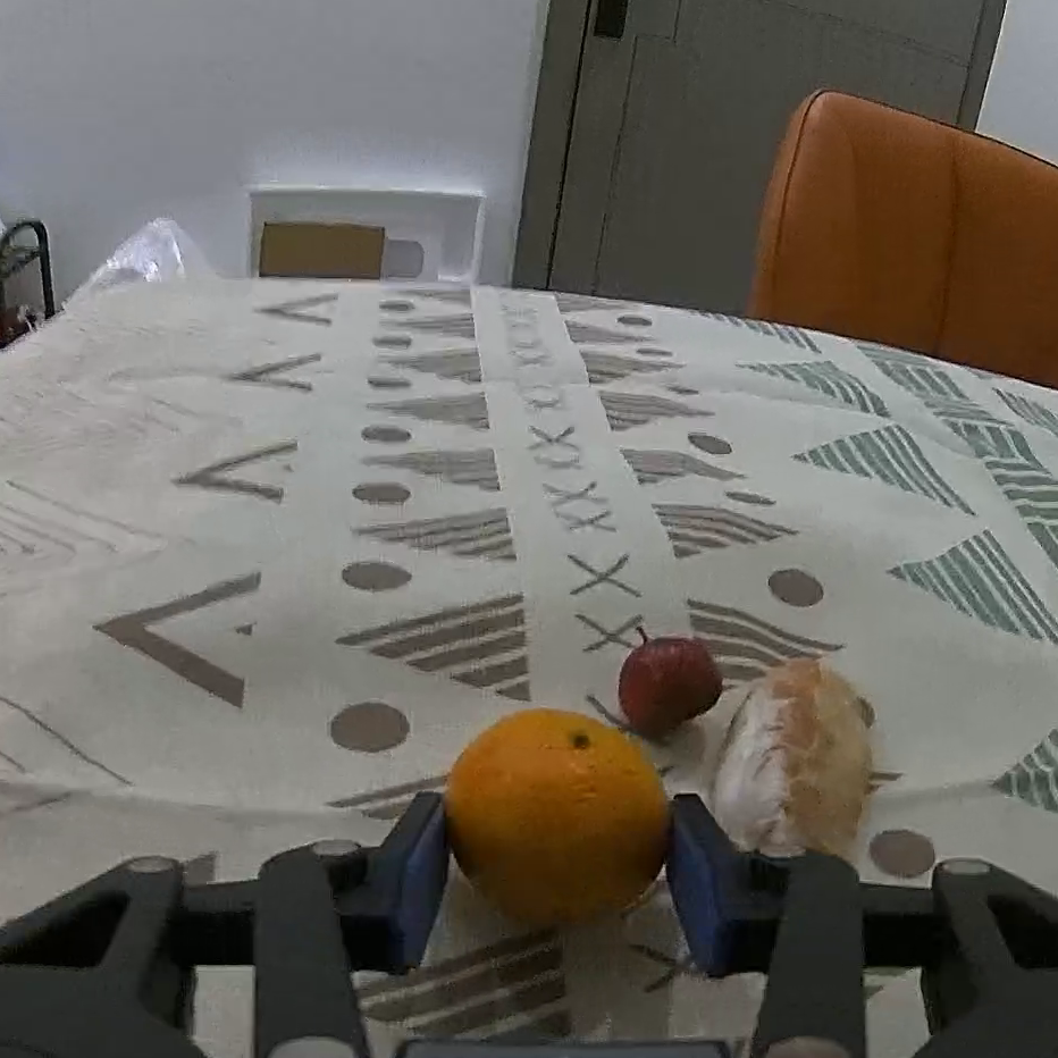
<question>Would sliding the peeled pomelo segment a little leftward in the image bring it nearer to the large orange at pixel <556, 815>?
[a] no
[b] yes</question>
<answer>[b]</answer>
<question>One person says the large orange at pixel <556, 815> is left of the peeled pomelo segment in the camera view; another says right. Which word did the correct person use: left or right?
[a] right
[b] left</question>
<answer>[b]</answer>
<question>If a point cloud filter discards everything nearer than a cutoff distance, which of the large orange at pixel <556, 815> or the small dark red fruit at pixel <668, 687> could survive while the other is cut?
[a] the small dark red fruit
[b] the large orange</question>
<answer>[a]</answer>
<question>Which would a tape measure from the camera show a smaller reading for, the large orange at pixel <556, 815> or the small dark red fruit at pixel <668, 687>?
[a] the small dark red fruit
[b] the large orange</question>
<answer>[b]</answer>
